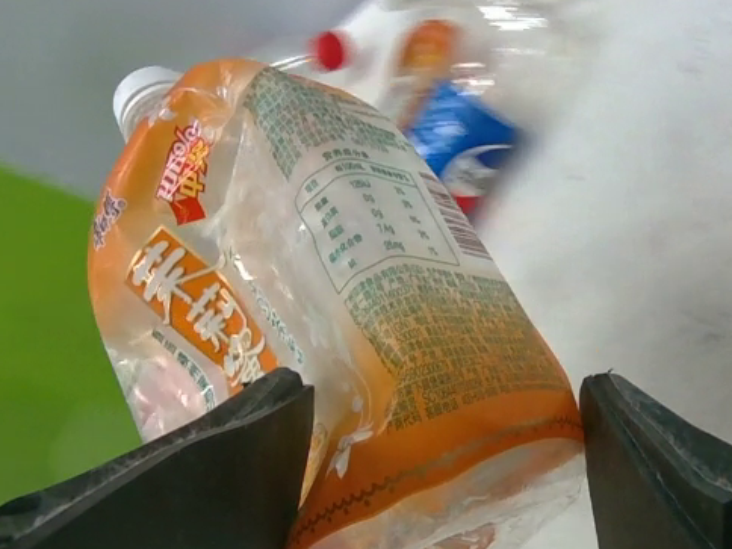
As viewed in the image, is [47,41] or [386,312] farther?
[47,41]

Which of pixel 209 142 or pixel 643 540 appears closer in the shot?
pixel 643 540

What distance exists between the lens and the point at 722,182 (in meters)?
0.28

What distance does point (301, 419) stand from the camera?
5.19 inches

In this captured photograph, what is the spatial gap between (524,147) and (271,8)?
0.35m

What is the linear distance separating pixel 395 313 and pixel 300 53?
517mm

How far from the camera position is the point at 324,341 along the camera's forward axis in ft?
0.45

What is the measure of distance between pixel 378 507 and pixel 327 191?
73 mm

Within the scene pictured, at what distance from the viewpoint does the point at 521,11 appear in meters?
0.38

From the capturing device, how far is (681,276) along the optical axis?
28.3 cm

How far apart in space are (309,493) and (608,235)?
249 mm

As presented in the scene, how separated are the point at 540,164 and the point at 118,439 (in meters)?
0.43

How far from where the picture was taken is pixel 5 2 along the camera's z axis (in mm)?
654

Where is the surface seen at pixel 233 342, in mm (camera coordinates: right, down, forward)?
(-31, 17, 164)

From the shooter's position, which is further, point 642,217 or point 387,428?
point 642,217

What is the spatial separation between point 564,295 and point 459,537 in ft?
0.76

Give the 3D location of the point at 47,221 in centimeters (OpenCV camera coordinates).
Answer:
(-27.8, -4.6, 62.5)

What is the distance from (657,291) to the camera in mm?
291

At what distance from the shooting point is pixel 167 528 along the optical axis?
0.08 metres

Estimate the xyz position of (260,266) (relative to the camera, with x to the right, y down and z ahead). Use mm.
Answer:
(-24, -2, 160)

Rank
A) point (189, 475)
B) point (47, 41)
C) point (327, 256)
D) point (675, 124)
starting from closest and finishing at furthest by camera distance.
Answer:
1. point (189, 475)
2. point (327, 256)
3. point (675, 124)
4. point (47, 41)

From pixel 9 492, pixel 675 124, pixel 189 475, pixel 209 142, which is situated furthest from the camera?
pixel 9 492

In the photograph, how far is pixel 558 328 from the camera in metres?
0.33
